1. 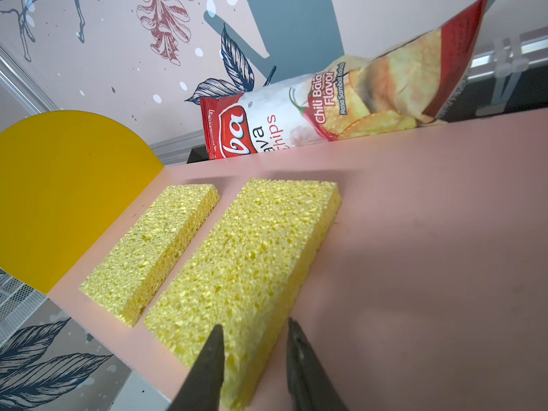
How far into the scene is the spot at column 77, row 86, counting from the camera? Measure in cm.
42.7 centimeters.
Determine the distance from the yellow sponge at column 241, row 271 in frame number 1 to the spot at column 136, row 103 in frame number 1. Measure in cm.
42.7 centimeters.
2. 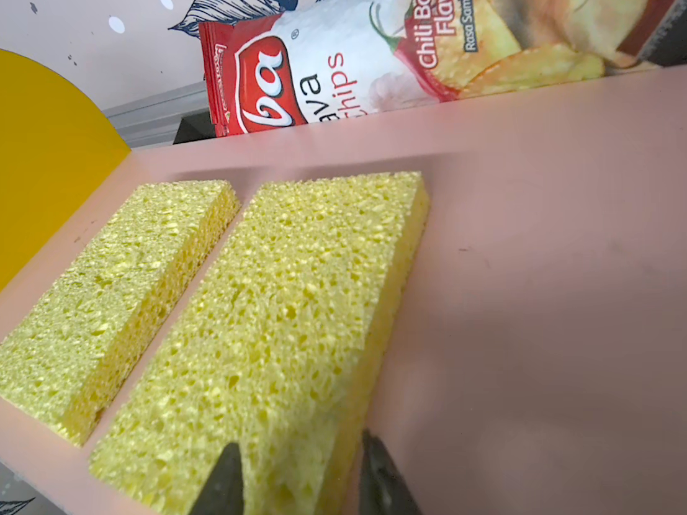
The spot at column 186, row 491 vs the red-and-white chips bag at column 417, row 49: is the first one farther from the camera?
No.
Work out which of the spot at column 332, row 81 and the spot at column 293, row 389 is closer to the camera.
The spot at column 293, row 389.
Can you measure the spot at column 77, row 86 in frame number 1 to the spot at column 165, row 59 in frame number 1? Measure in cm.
24.6 centimeters.
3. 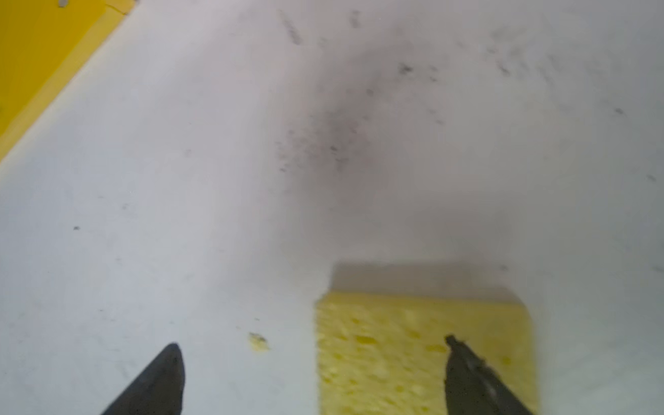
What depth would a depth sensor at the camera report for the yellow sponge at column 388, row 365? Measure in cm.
13.3 centimeters.
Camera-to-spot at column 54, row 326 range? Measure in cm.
21.7 centimeters.
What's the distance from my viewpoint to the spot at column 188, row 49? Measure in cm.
18.2 centimeters.
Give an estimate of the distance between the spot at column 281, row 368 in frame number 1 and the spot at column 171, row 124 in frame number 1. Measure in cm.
42.5 centimeters.
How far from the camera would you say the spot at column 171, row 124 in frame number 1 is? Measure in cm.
41.8 centimeters.
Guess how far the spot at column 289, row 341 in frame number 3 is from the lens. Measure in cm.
16.2 centimeters.
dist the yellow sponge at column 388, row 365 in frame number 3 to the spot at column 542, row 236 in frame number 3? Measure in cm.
7.0 centimeters.
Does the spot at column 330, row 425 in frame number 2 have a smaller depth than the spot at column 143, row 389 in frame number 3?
No.
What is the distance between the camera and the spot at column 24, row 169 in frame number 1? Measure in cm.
21.3 centimeters.
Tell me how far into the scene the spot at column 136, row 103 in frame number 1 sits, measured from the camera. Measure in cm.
41.1 centimeters.
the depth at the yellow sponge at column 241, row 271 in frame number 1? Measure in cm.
13.1 centimeters.
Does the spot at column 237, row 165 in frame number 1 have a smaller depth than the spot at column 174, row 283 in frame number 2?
No.
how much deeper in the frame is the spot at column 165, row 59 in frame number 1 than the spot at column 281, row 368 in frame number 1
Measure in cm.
22.8 centimeters.
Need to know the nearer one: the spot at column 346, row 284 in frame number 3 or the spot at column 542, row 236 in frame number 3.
The spot at column 542, row 236 in frame number 3.
